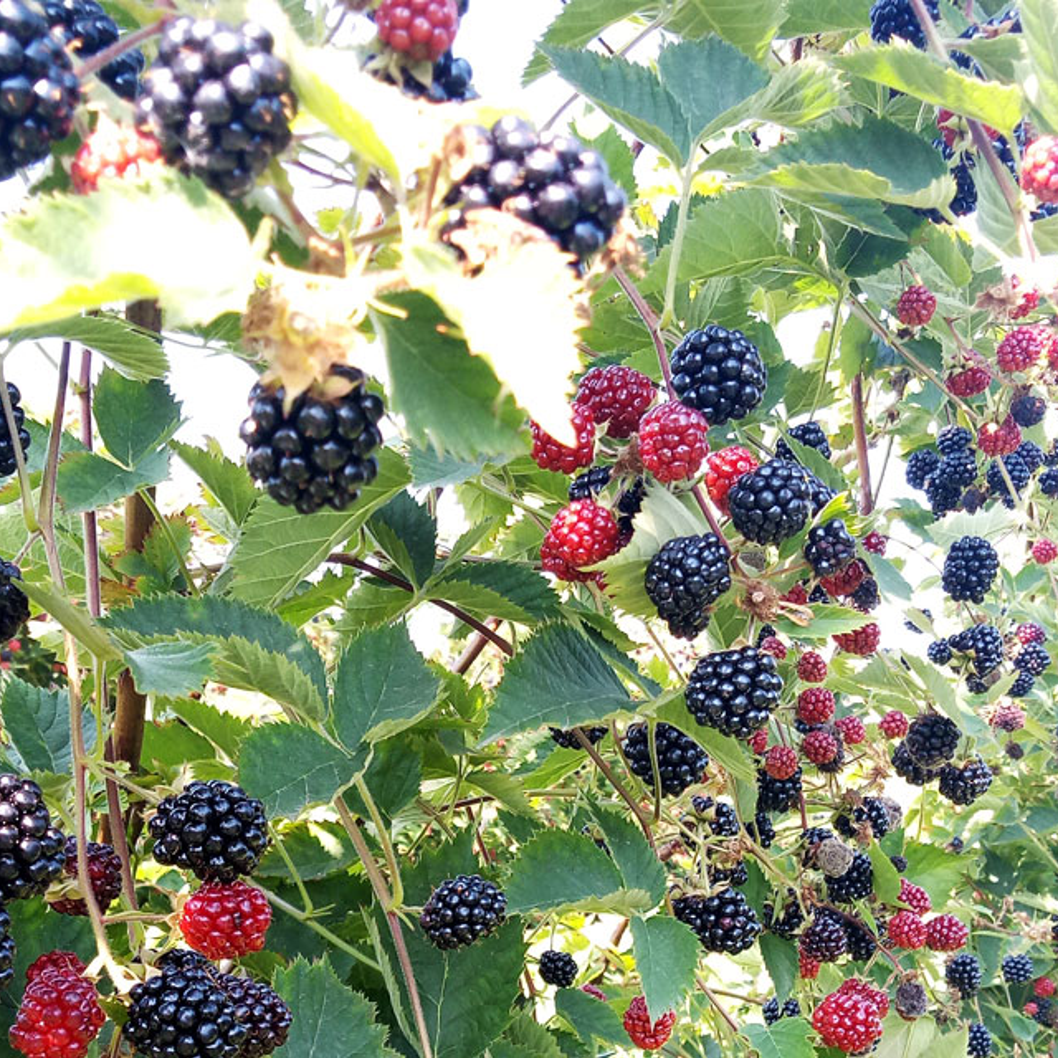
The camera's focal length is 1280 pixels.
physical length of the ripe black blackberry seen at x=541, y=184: 24 mm
